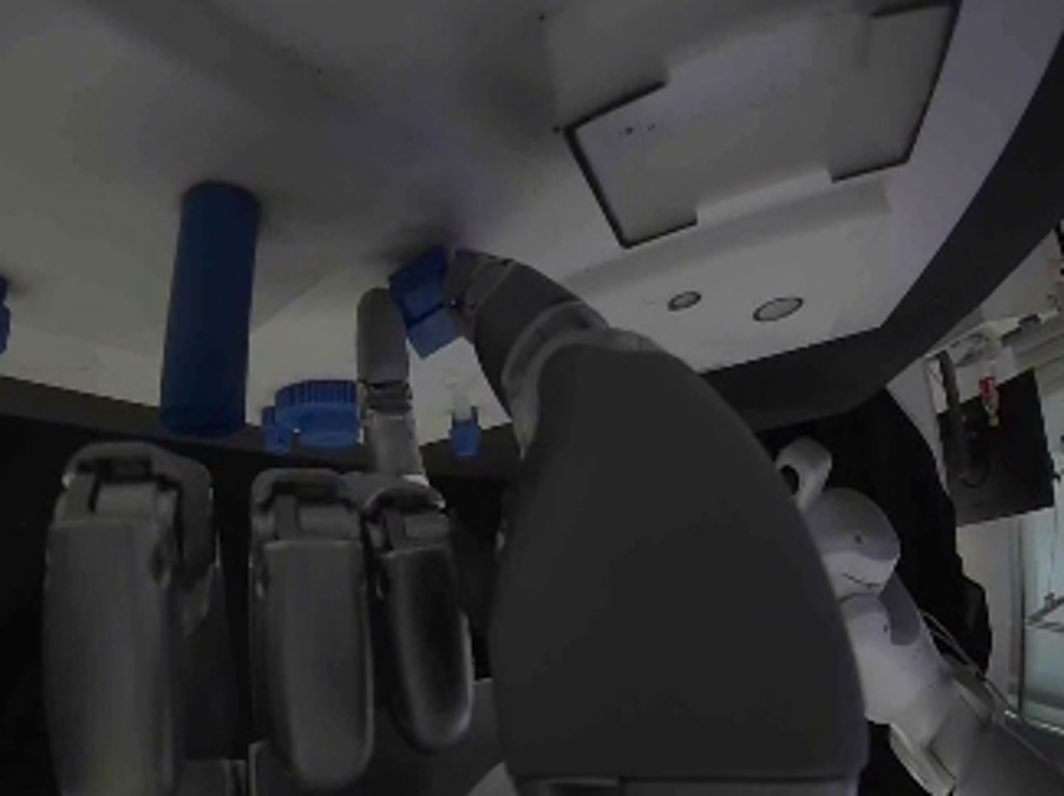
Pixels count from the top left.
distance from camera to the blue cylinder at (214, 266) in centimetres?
6.9cm
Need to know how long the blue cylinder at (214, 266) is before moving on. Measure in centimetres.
3.7cm
